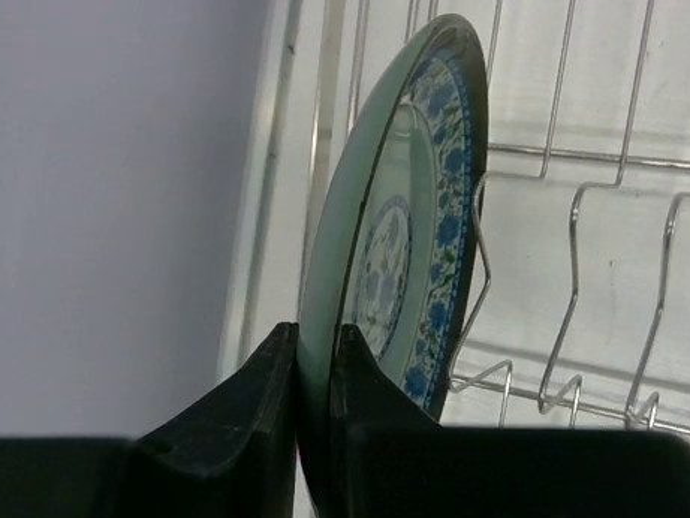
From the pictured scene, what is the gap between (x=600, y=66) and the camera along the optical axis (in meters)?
0.265

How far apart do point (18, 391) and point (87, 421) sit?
1.96 inches

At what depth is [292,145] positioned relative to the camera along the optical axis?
328 mm

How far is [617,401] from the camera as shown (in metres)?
0.274

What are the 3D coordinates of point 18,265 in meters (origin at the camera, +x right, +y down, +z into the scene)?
(-0.132, 0.003, 0.234)

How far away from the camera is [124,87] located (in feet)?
0.855

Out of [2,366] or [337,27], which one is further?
[337,27]

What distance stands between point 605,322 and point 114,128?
242mm

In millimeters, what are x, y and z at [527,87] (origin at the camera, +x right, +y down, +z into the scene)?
(86, -81, 277)

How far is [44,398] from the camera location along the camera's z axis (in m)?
0.262

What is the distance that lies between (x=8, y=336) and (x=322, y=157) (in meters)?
0.174

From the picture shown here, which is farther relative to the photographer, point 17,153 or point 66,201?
point 66,201

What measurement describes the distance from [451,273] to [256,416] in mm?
135

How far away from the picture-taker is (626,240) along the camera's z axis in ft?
0.876

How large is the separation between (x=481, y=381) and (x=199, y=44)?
0.729 feet

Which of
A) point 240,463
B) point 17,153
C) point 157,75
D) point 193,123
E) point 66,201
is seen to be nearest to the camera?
point 240,463

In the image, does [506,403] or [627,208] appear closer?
[627,208]

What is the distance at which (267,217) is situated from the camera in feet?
1.115

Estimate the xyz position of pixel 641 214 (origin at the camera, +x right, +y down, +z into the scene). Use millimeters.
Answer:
(134, -20, 264)

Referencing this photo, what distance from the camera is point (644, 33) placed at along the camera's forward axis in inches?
10.07

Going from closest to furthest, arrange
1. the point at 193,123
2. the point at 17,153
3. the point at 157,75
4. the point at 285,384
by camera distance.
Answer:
the point at 285,384 < the point at 17,153 < the point at 157,75 < the point at 193,123

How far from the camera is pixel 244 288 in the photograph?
350 millimetres

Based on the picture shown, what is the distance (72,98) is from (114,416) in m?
0.165
